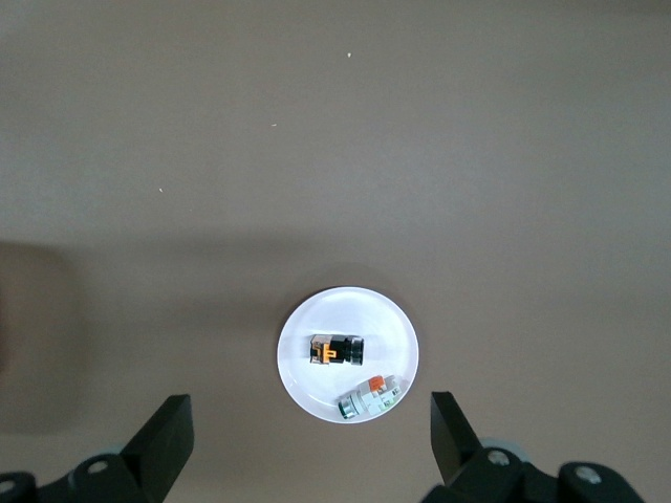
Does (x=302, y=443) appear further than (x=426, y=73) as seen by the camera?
Yes

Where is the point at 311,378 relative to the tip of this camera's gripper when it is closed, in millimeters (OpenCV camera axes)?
(-24, 109, 380)

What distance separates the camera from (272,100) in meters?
0.513

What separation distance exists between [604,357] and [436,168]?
1.155 feet

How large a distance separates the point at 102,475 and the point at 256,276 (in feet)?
1.436

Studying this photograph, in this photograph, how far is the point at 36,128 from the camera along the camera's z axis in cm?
50.8

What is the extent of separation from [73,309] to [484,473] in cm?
58.0

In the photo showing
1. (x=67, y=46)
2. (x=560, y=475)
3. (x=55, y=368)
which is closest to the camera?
(x=560, y=475)

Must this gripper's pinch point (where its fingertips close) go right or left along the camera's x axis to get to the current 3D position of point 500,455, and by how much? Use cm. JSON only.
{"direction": "right", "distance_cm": 5.3}

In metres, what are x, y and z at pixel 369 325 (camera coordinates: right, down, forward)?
(0.042, 0.096, 0.538)

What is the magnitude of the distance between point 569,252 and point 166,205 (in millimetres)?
536

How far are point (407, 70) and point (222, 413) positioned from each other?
514 mm

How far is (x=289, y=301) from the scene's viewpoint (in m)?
0.538

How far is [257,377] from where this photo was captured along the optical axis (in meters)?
0.547

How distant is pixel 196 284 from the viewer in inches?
20.97

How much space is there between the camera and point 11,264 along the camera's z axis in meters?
0.523

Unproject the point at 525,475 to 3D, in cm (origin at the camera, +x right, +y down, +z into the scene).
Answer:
(4.6, 5.5, 9.9)

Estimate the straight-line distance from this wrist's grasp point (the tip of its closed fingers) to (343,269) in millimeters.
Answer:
374

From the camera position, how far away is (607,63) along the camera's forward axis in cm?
51.8

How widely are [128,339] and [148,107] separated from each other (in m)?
0.303

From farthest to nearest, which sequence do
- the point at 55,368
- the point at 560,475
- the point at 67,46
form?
1. the point at 55,368
2. the point at 67,46
3. the point at 560,475

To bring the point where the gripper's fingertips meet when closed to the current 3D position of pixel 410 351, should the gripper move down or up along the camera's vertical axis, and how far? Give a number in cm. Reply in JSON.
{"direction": "down", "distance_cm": 7.1}

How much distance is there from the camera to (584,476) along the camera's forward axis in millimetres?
94

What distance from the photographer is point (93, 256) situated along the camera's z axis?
20.68 inches

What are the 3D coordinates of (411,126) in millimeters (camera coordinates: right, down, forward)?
(94, -163, 520)

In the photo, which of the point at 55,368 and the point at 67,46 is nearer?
the point at 67,46
